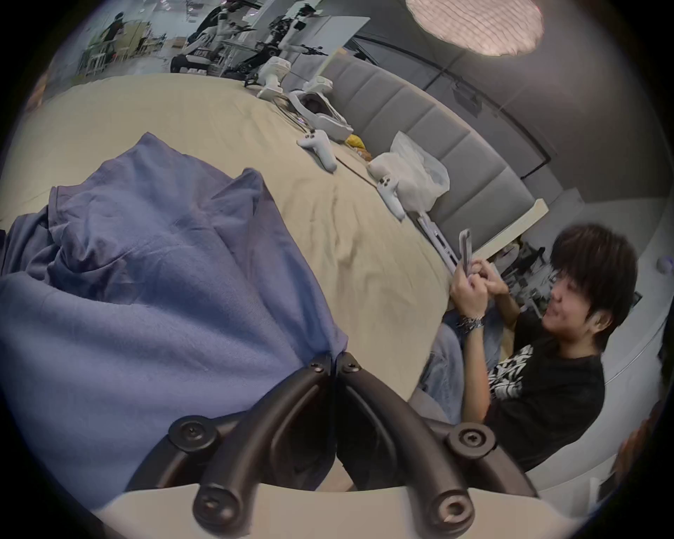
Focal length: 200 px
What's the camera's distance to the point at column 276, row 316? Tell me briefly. Close to 4.9 inches.
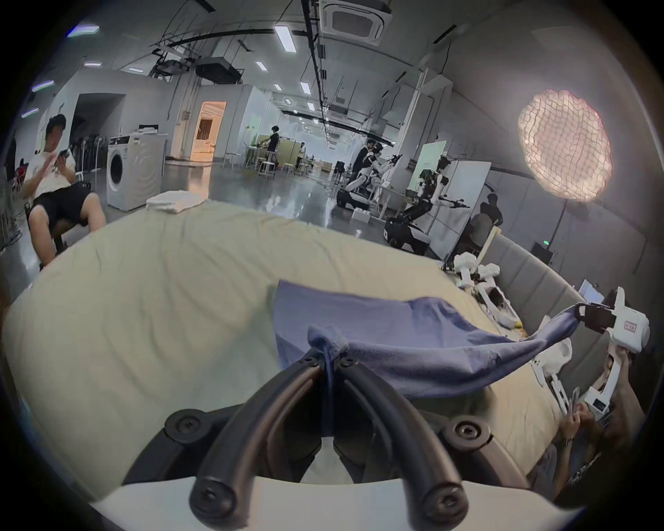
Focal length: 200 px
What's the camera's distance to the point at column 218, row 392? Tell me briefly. Close to 8.4 inches.
